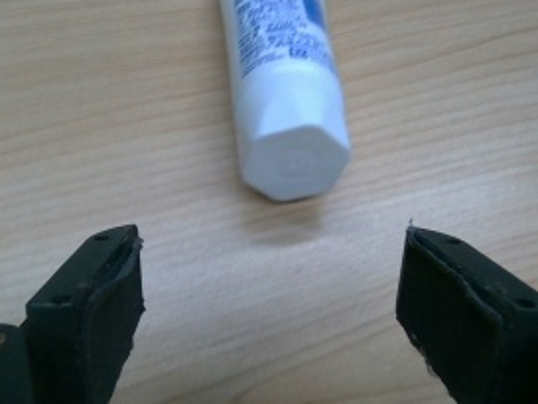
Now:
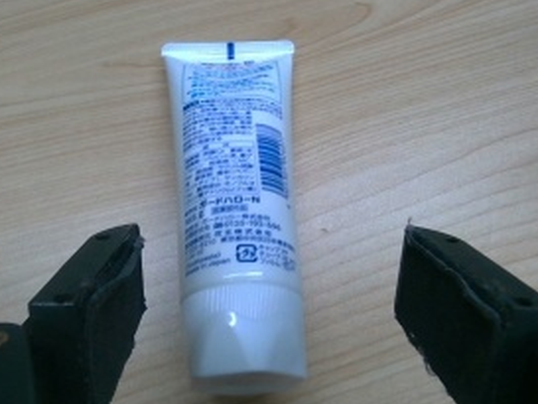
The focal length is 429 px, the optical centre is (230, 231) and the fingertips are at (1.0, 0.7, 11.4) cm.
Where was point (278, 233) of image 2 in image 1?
[324, 48]
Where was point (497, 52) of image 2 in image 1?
out of view
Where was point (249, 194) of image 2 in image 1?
[297, 22]
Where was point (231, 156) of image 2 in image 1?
[279, 2]
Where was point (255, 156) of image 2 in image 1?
[300, 2]
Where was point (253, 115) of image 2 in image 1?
out of view
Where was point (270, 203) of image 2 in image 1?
[315, 30]
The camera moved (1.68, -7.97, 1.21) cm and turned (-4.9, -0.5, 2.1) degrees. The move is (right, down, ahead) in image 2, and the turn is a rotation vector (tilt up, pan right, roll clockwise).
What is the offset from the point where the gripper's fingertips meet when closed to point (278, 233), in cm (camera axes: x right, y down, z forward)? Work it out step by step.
Same point in image 1: (324, 48)
Lens distortion: small
With the camera's turn undone = (324, 48) rotated by (4.9, 0.5, -2.1) degrees = (324, -1)
Shift in y = -1 - 233 = -234 px
Pixels from centre = -1 - 231 = -232 px
Depth = (focal length * move down - pixels from centre * move ahead) / shift = (429 * (-7.97) - (-232) * 1.21) / (-234) = (-3419.13 - (-280.72)) / (-234) = -3138.41 / (-234) = 13.4 cm
Right of the camera = (x - centre x) * depth / focal length = (278 - 230) * 13.4 / 429 = 1.5 cm
Down from the camera = (y - centre y) * depth / focal length = (233 - 231) * 13.4 / 429 = 0.1 cm
From the fingertips = (right, down, depth) - fingertips = (1.5, 0.1, 13.4) - (1.0, 0.7, 11.4) = (0.5, -0.6, 2.0) cm
Between the fingers? no
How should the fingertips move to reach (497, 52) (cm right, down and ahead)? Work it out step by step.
Same point in image 1: out of view, so can't triangulate
Depth: about 20.8 cm
Right of the camera: about 13.1 cm
Down from the camera: about -8.8 cm
From the fingertips = (right, down, depth) - fingertips = (13.1, -8.8, 20.8) - (1.0, 0.7, 11.4) = (12.1, -9.5, 9.4) cm
Between the fingers? no
